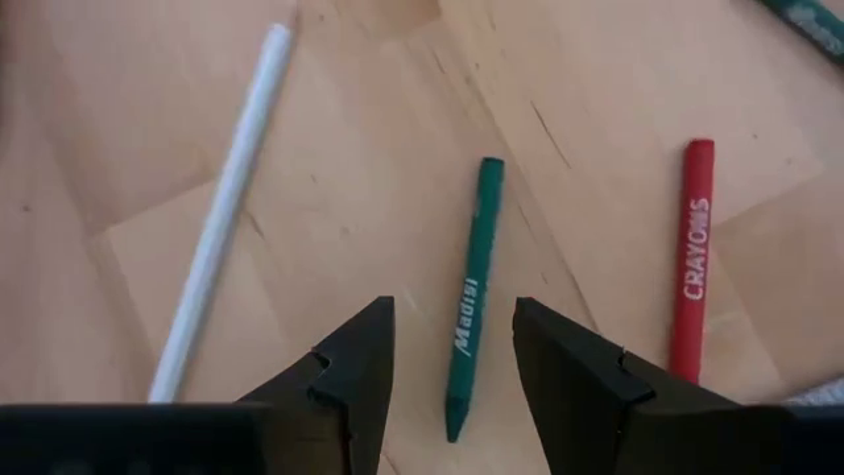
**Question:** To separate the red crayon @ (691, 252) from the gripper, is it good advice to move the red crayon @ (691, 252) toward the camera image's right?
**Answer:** Yes.

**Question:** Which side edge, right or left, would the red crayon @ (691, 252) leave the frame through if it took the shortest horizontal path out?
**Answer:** Right.

